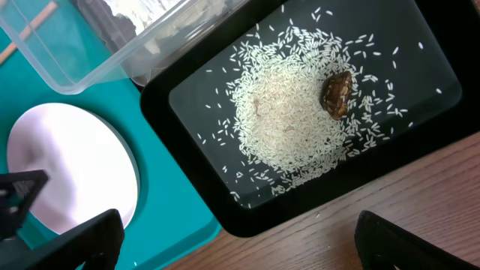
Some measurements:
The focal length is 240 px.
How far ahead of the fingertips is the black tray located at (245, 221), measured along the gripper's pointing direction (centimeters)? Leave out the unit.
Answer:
13.8
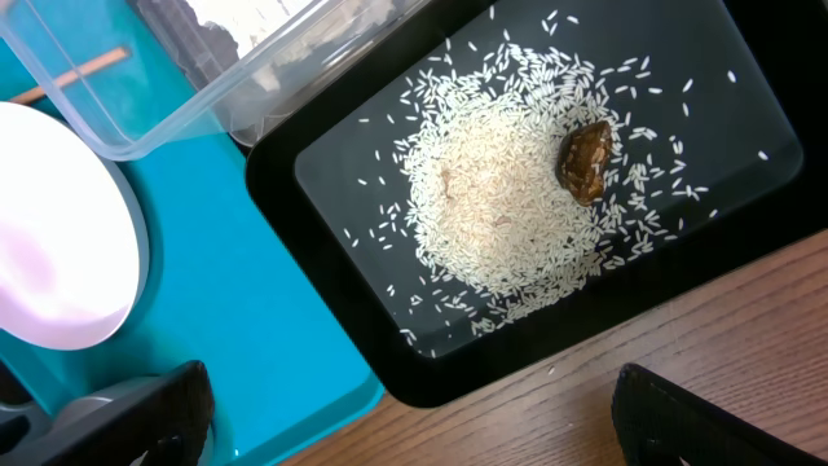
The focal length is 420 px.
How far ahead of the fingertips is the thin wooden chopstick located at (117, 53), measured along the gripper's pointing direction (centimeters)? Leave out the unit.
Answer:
16.6
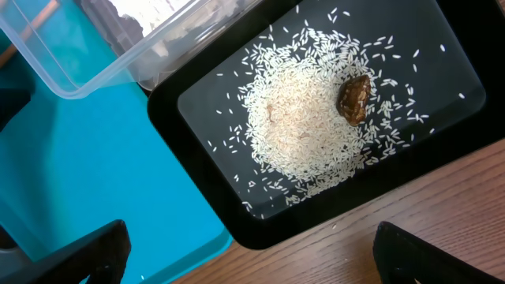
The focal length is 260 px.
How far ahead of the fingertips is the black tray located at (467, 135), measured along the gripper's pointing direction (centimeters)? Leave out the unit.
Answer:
12.7
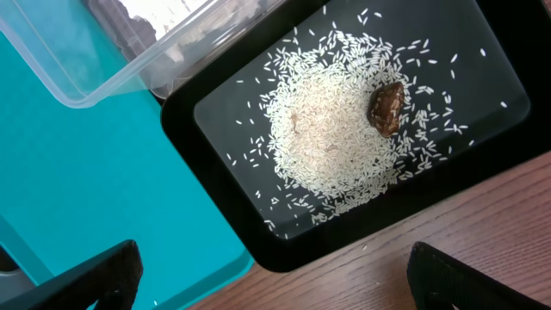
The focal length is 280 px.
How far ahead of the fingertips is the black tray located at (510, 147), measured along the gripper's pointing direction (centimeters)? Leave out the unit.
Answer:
12.7
